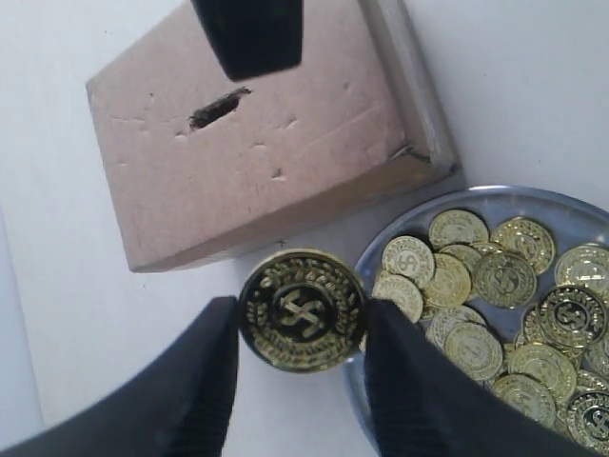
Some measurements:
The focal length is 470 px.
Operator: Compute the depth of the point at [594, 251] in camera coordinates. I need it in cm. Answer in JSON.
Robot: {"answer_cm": 25.1}
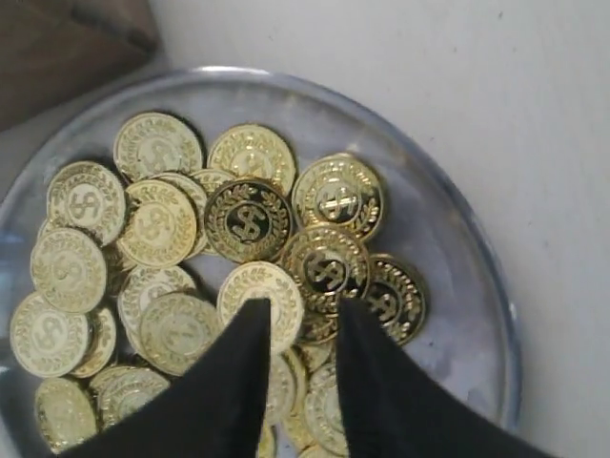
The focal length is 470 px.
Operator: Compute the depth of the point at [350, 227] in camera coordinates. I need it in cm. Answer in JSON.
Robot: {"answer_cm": 17.0}
